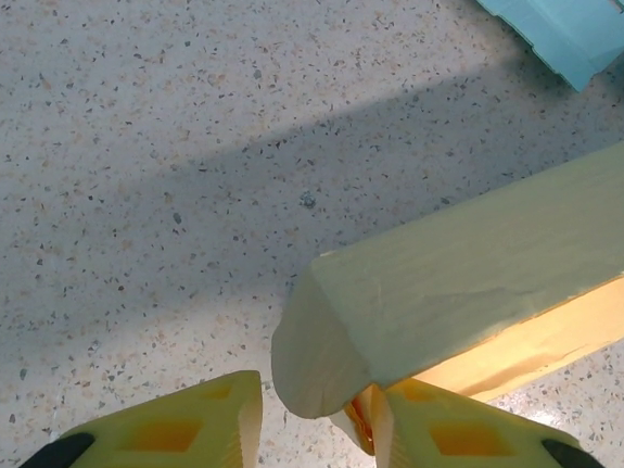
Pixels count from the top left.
Depth estimate for the surface at (145, 59), please. Answer in a sentence.
=> Along the camera's viewing axis, the surface at (145, 59) is 21.4 centimetres out.
Compare the surface at (353, 77) with the surface at (174, 396): which one is closer to the camera? Answer in a sentence.
=> The surface at (353, 77) and the surface at (174, 396) differ in depth, and the closer of them is the surface at (174, 396).
depth from camera for the surface at (144, 99)
Answer in a sentence.
=> The surface at (144, 99) lies at roughly 21.0 centimetres from the camera.
Guess how far the surface at (269, 356) is from the lens. Answer in a sentence.
=> The surface at (269, 356) has a depth from the camera of 19.8 centimetres.
